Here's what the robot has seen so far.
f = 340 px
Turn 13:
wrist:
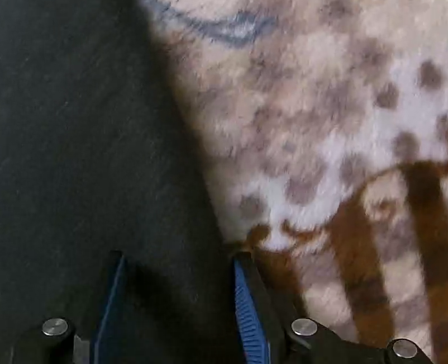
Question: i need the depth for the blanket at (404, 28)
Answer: From where the picture was taken, the blanket at (404, 28) is about 13.3 cm away.

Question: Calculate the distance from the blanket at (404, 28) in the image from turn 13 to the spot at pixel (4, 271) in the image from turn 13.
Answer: The estimated distance from the spot at pixel (4, 271) in the image from turn 13 to the blanket at (404, 28) in the image from turn 13 is 26.0 cm.

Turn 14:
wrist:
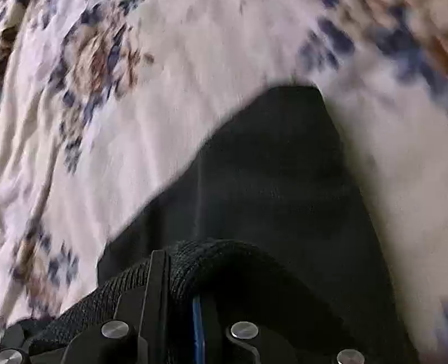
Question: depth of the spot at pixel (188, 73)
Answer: Along the camera's viewing axis, the spot at pixel (188, 73) is 32.8 cm out.

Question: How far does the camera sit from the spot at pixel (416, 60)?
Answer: The picture puts the spot at pixel (416, 60) at a depth of 20.9 cm.

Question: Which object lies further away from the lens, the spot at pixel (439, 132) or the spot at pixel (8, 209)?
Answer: Comparing how far the spot at pixel (439, 132) and the spot at pixel (8, 209) are from the camera, the farther is the spot at pixel (8, 209).

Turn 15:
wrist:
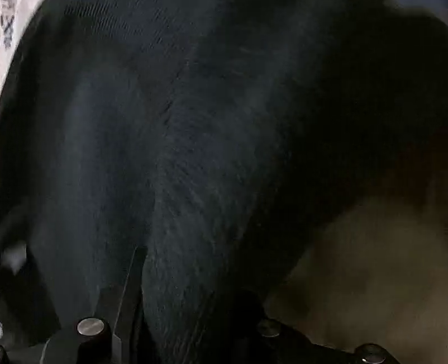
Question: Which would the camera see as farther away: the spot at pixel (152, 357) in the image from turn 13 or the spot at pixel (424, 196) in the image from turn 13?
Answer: Between the spot at pixel (152, 357) in the image from turn 13 and the spot at pixel (424, 196) in the image from turn 13, the one lying at greater depth is the spot at pixel (152, 357) in the image from turn 13.

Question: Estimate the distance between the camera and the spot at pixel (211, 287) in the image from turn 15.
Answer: As far as I can tell, the spot at pixel (211, 287) in the image from turn 15 is 7.6 cm from the camera.

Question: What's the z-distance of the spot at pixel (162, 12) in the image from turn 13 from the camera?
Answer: Seen from the camera, the spot at pixel (162, 12) in the image from turn 13 lies at a depth of 15.8 cm.

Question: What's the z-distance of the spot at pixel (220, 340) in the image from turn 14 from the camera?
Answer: The camera's distance to the spot at pixel (220, 340) in the image from turn 14 comes out to 7.6 cm.

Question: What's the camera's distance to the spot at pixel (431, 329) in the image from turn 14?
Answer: The camera sees the spot at pixel (431, 329) in the image from turn 14 at a depth of 19.8 cm.

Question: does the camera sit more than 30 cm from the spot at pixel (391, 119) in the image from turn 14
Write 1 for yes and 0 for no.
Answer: 0

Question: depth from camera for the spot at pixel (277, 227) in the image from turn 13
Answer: The camera sees the spot at pixel (277, 227) in the image from turn 13 at a depth of 16.1 cm.

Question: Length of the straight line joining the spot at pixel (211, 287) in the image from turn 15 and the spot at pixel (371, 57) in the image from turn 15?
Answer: The distance separating the spot at pixel (211, 287) in the image from turn 15 and the spot at pixel (371, 57) in the image from turn 15 is roughly 6.5 cm.

